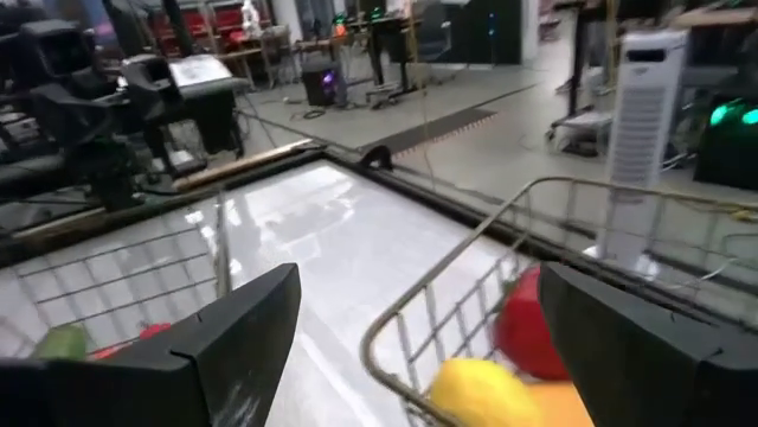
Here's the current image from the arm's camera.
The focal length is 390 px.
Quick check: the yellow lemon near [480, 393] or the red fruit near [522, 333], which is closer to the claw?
the yellow lemon
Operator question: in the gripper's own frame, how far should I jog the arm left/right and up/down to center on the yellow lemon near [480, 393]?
3.7 cm to the right; 9.5 cm down
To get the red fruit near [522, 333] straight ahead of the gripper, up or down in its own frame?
down
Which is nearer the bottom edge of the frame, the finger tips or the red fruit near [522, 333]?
the red fruit near [522, 333]
